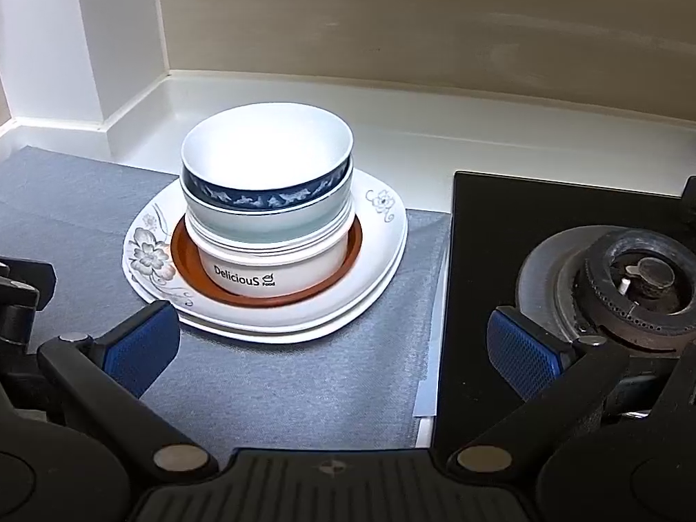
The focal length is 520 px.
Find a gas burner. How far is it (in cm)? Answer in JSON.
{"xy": [639, 287], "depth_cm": 32.7}
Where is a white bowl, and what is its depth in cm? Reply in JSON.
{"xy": [263, 157], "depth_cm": 38.4}
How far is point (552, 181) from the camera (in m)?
0.503
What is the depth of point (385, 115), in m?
0.583
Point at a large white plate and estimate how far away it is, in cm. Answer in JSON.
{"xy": [152, 275], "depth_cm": 36.0}
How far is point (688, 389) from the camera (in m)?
0.066
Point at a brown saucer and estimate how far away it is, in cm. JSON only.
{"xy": [210, 291], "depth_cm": 35.4}
